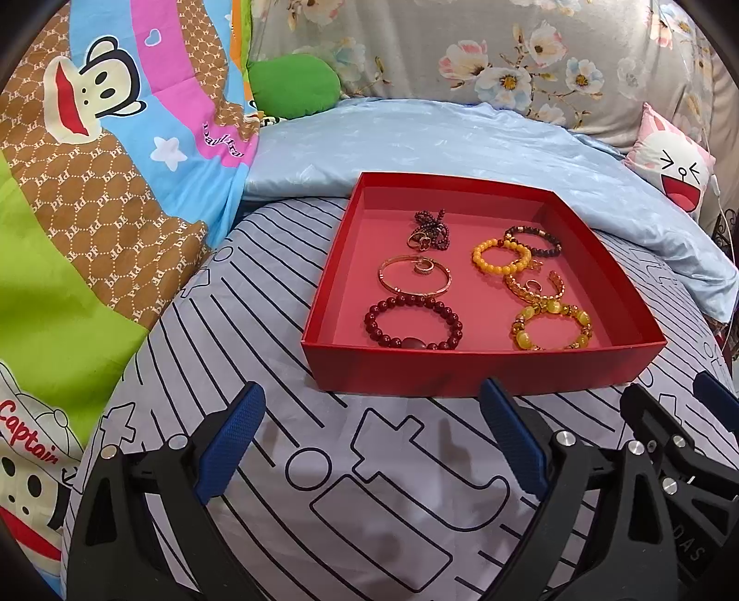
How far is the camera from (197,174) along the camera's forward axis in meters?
0.330

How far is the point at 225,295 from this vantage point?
9.03 inches

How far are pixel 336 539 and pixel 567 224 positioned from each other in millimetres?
347

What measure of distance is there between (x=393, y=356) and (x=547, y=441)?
80 millimetres

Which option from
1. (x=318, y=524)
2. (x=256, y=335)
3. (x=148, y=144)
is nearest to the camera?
(x=318, y=524)

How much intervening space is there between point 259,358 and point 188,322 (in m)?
0.084

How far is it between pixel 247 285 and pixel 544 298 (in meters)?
0.258

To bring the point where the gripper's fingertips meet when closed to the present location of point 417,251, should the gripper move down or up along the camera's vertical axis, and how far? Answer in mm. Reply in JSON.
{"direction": "up", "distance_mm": 81}

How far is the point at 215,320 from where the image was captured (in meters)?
0.209

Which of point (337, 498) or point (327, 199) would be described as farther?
point (327, 199)

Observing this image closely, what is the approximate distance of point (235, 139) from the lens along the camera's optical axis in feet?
1.375

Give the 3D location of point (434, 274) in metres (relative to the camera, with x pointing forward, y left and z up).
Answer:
(0.242, -0.056, 0.022)

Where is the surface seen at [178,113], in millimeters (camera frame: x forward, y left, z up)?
(304, 308, 299)

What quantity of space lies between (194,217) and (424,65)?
94.8 centimetres

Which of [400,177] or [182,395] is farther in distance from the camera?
[400,177]

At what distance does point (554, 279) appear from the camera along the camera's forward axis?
0.750 ft

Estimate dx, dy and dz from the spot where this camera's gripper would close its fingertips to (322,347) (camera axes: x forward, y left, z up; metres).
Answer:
(0.001, 0.022, 0.013)

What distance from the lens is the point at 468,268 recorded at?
0.248 m

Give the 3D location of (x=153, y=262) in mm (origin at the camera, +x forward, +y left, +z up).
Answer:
(247, 239, 42)

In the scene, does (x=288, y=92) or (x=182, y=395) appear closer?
(x=182, y=395)

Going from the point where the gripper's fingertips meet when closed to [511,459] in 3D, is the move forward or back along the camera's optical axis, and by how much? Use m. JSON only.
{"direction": "back", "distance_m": 0.056}

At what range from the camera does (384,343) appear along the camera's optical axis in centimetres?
18.7

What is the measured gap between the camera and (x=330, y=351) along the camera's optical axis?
133 millimetres

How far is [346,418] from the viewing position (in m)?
0.155

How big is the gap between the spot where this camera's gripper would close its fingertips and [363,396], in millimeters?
41

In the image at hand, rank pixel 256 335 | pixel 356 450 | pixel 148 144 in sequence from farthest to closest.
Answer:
pixel 148 144 > pixel 256 335 > pixel 356 450

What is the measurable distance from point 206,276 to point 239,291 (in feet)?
0.172
